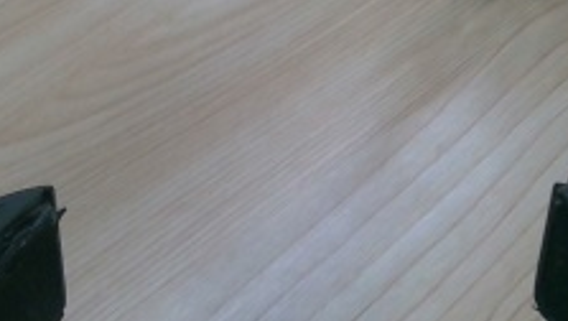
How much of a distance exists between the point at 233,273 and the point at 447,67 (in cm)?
11.0

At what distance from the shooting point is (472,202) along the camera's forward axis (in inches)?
7.27

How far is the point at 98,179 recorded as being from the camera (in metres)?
0.19

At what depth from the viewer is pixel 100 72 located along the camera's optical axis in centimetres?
21.0

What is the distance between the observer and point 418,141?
19.6 centimetres

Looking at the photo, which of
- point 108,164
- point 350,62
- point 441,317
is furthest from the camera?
point 350,62

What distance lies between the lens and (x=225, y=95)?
0.20 metres

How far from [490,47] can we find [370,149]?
6.4cm

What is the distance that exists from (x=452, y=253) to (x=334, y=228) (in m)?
0.04

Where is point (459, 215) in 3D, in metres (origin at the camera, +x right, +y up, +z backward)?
(0.056, -0.018, -0.183)

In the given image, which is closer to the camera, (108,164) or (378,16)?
(108,164)

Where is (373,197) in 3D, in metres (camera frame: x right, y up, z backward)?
(0.029, -0.012, -0.185)

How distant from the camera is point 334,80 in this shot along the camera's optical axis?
0.21 meters

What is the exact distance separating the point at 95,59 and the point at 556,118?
171 mm

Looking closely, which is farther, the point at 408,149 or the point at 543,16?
the point at 543,16

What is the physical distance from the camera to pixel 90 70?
0.21 meters

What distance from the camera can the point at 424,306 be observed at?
168 mm

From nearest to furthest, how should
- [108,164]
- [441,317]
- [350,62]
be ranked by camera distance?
[441,317] → [108,164] → [350,62]

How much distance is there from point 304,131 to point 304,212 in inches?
1.23

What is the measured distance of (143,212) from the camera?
0.18 metres

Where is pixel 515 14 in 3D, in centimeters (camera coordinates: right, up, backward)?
(8.9, 5.6, -22.2)

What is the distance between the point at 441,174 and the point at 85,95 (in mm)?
132

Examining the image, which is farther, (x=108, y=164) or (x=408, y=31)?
(x=408, y=31)
